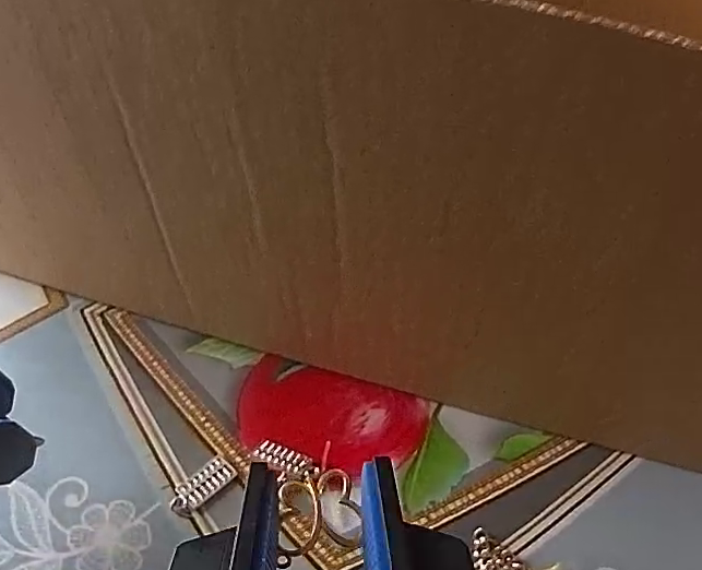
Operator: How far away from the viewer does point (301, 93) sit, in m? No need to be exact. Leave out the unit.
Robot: 0.11
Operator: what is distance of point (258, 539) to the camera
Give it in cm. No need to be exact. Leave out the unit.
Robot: 10
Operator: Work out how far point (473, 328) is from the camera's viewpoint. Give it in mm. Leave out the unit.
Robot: 146
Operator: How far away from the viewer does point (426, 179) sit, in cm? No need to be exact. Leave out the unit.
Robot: 12
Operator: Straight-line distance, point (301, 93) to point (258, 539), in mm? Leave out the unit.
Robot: 74
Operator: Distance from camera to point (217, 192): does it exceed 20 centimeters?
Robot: no
